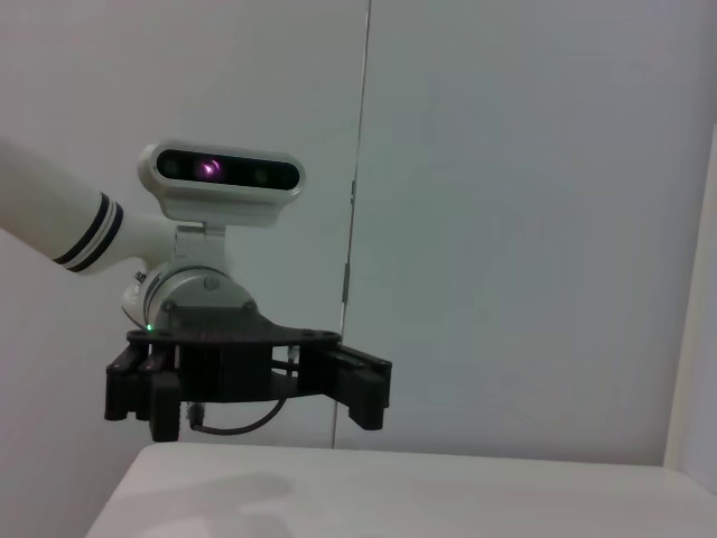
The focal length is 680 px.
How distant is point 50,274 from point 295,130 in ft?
0.956

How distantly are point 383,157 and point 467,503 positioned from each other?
14.06 inches

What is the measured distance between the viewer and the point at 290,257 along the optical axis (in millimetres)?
726

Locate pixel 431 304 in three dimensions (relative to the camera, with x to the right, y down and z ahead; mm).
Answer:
(73, 37, 747)

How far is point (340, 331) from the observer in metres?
0.739

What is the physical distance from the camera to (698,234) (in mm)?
763

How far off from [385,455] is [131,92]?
46.3 cm

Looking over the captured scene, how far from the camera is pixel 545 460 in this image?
775 mm

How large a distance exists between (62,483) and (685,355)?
2.280ft

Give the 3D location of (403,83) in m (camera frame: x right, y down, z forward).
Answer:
(0.040, -0.197, 0.714)

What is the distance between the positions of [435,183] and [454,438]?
0.287 meters

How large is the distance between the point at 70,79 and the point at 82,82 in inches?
0.48

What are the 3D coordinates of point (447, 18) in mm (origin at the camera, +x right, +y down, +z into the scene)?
(85, -262, 710)

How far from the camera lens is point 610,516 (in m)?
0.639

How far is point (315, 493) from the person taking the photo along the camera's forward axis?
2.083ft

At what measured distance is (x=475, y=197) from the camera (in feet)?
2.415

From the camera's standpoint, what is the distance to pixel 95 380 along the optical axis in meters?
0.722

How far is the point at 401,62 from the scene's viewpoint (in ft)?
2.334
